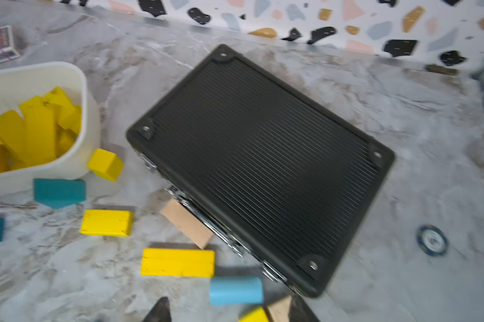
the white tub at (x=19, y=72) from gripper fingertips	42.5 cm
